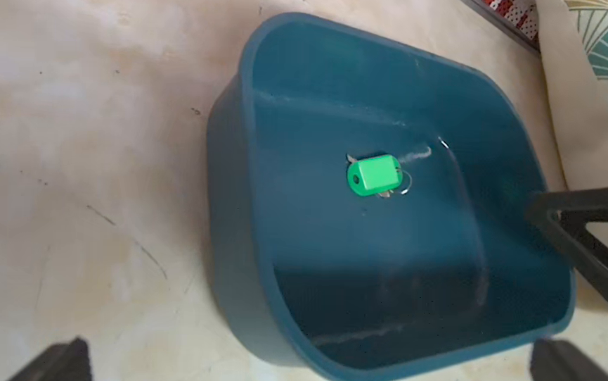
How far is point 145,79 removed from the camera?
0.25 metres

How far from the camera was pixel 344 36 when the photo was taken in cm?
25.9

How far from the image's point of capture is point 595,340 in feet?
1.47

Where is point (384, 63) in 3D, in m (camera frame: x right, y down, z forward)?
(0.052, -0.076, 0.294)

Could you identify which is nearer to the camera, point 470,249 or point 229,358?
point 229,358

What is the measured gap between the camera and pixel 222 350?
0.24 m

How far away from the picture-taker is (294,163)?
291mm

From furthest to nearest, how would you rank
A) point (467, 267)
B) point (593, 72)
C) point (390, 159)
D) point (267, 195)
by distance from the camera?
point (593, 72) → point (467, 267) → point (390, 159) → point (267, 195)

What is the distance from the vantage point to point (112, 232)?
0.22 m

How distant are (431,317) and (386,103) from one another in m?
0.14

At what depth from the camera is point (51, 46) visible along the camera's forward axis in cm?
22.3

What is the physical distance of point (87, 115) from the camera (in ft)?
0.74

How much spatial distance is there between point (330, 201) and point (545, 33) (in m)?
0.37

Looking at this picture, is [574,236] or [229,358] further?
[574,236]

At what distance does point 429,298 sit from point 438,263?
0.03m

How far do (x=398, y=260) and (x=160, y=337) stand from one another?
16.0cm

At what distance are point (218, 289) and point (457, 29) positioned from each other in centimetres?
37.5

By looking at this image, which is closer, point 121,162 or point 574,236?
point 121,162

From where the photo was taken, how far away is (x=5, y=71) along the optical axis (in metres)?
0.21

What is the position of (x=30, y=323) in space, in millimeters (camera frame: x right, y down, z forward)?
(-105, 46, 195)

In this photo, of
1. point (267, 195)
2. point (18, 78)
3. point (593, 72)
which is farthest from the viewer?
point (593, 72)

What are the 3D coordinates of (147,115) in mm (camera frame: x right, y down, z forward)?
(-81, -37, 244)

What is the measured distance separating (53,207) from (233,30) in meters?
0.15
